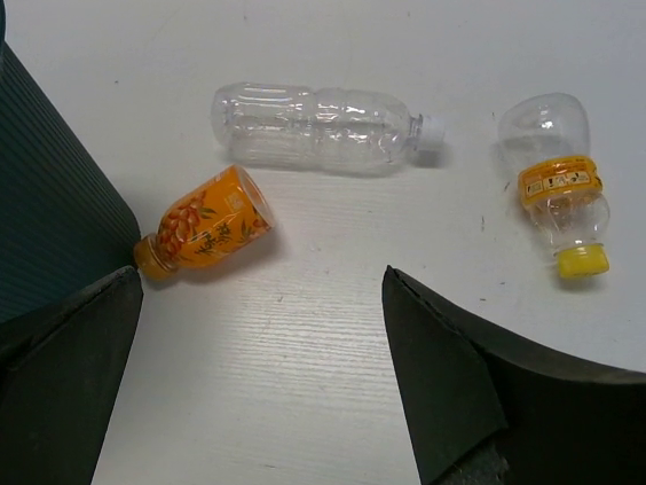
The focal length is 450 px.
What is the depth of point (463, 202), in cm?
39.9
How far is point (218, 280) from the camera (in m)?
0.402
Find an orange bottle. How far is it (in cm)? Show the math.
Location: (206, 228)
Edges: (181, 198), (220, 261)
Apparent size = √((220 − 181)² + (261 − 198)²) = 74 px
True size ≈ 6.1 cm
Depth = focal length × true size / apparent size = 450 × 6.1 / 74 = 37.1 cm
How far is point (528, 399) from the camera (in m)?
0.064
